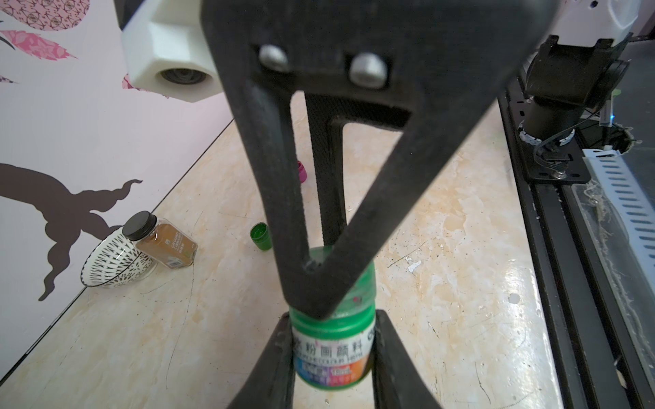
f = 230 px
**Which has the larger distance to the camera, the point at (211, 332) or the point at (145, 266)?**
the point at (145, 266)

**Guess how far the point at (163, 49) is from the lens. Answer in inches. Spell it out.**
three inches

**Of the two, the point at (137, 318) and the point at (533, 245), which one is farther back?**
the point at (137, 318)

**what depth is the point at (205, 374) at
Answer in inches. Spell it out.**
eleven inches

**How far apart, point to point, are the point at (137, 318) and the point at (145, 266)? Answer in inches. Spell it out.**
three inches

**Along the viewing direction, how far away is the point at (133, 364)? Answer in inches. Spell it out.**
twelve inches

